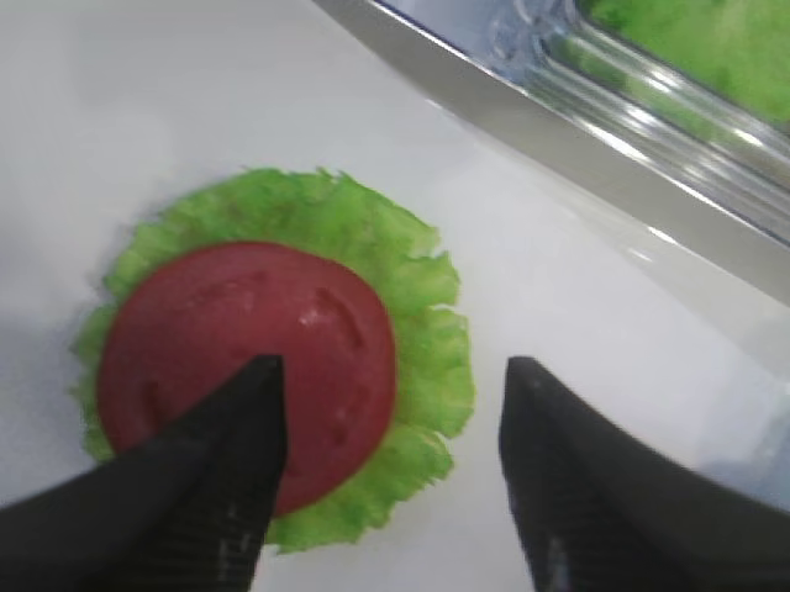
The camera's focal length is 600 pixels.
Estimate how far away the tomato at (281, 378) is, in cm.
17.3
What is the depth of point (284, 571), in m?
0.203
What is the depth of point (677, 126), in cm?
18.4
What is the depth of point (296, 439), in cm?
17.3
